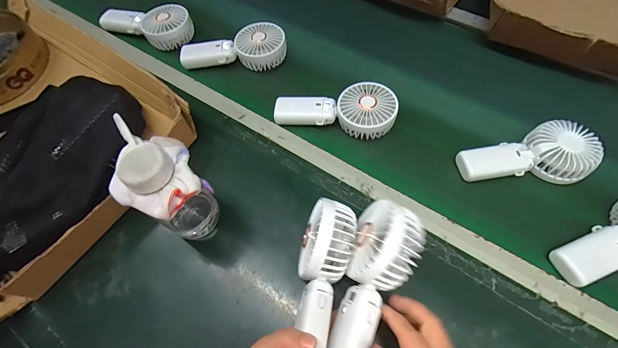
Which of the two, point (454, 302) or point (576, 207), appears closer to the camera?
point (454, 302)

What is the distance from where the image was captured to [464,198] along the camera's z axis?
16.43 inches

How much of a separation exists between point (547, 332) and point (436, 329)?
0.496 ft

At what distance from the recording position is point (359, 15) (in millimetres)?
670

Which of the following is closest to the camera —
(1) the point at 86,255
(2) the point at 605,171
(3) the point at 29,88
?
(1) the point at 86,255

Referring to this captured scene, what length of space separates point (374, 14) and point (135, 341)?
701mm

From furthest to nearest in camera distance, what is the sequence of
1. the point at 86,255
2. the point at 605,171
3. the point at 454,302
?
1. the point at 605,171
2. the point at 86,255
3. the point at 454,302

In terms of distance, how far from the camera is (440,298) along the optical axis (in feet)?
1.12

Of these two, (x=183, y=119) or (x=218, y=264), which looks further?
(x=183, y=119)

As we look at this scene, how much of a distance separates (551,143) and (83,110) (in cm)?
64.4

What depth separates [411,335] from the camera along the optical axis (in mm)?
261

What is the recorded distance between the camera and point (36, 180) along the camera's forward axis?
35.4 cm

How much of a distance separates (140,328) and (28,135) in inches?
10.75

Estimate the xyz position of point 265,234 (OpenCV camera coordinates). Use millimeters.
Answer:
(-56, 78, 386)

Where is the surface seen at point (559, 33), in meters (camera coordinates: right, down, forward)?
(0.416, -0.233, 0.497)

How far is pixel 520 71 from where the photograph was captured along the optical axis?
550 millimetres

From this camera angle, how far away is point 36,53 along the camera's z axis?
0.51m

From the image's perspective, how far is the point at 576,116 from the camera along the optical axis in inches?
18.77

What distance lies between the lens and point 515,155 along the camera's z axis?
1.351 feet

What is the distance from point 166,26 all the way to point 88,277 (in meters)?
0.42

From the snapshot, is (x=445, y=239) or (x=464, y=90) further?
(x=464, y=90)

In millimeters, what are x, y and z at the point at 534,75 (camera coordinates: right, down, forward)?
(409, -178, 543)

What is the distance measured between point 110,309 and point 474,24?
75.2cm
